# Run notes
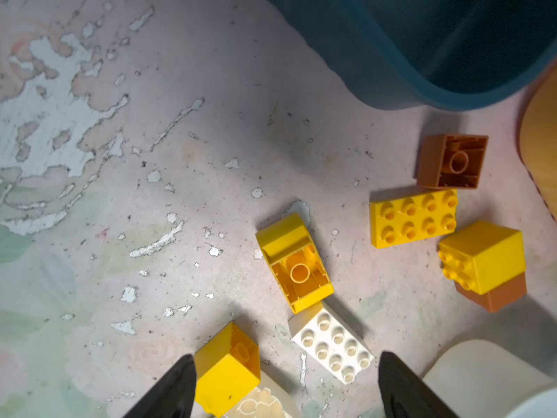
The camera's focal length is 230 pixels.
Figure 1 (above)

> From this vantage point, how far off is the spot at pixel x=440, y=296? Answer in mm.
197 millimeters
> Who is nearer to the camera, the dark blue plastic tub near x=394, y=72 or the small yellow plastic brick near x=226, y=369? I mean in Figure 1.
the dark blue plastic tub
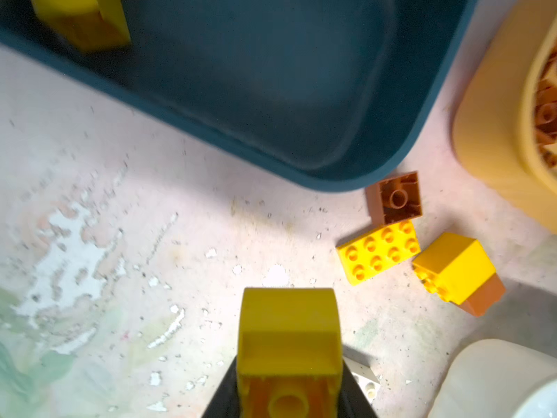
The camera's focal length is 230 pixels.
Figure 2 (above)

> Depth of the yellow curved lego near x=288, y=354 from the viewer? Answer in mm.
70 millimeters
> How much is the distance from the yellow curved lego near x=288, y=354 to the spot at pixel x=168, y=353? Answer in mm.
161 millimeters
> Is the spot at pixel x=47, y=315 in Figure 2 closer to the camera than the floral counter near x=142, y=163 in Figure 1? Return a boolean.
false
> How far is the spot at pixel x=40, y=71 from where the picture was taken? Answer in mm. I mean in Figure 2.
160 millimeters
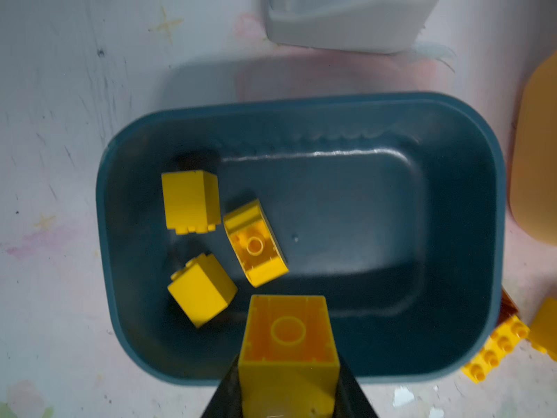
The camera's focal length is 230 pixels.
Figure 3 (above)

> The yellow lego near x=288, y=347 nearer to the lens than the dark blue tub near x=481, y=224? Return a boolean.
true
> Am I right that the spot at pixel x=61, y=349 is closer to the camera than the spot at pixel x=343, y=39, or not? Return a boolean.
false
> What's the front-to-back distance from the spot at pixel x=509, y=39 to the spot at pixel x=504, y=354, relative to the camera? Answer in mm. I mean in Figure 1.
58 millimeters
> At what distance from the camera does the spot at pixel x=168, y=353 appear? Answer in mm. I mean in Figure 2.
186 millimeters
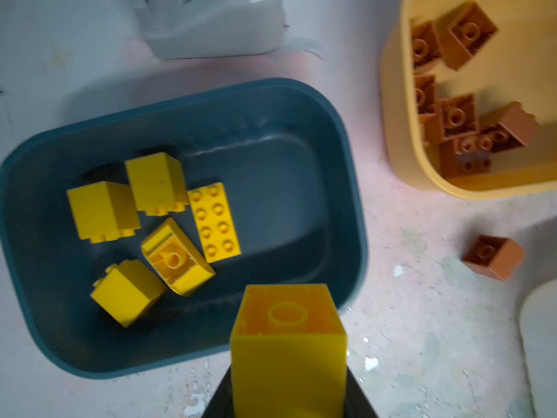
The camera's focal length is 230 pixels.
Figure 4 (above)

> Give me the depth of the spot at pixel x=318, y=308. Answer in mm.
75 millimeters
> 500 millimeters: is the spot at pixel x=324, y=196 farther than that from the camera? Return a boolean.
false
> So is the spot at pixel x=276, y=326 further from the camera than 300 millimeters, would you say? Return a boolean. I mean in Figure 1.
false
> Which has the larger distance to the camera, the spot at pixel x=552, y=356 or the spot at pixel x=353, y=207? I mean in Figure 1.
the spot at pixel x=552, y=356
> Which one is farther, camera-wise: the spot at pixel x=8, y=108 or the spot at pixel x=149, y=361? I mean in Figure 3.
the spot at pixel x=8, y=108
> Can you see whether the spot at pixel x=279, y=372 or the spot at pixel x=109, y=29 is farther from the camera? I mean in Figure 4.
the spot at pixel x=109, y=29
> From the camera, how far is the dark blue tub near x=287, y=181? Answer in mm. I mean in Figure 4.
225 millimeters
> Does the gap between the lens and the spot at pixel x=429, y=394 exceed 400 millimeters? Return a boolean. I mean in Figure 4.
false
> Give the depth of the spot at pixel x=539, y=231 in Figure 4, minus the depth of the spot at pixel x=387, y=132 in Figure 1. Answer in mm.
69 millimeters
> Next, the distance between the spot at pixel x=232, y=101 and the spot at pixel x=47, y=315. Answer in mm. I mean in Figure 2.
197 millimeters
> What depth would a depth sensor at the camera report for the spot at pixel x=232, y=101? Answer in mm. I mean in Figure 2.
170 millimeters
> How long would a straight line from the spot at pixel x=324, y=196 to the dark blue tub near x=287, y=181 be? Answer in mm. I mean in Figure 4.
38 millimeters
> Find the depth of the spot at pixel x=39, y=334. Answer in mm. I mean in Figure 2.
175 millimeters
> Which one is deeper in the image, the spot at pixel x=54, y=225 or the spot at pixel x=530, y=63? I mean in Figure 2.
the spot at pixel x=54, y=225
